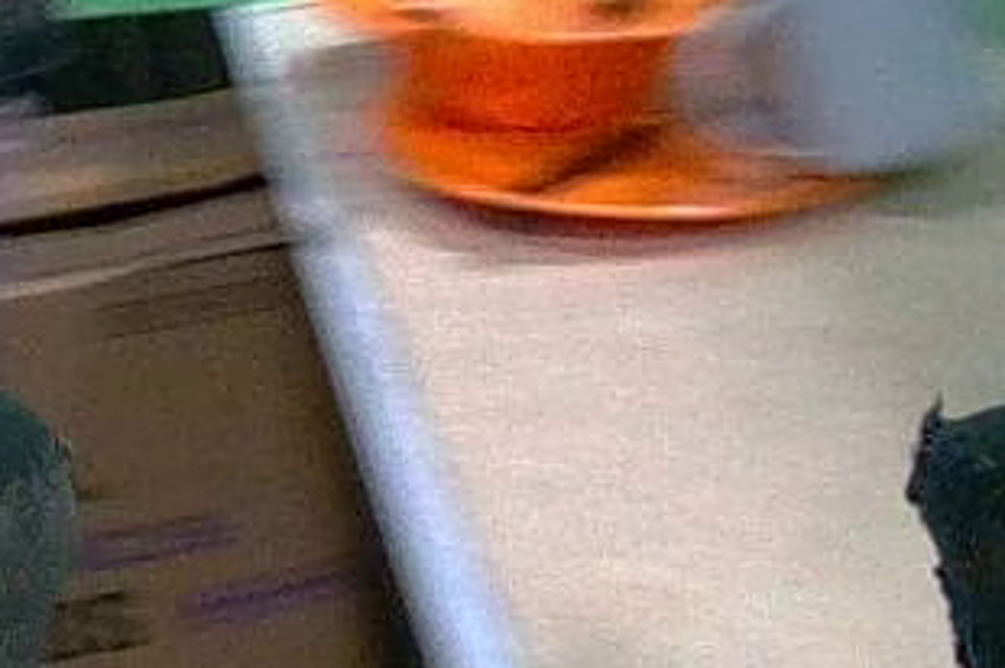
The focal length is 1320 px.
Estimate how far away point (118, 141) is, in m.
0.98
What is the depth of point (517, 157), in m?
0.46
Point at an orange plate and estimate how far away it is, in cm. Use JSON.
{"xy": [656, 173], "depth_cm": 44.1}
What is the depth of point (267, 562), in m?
0.90
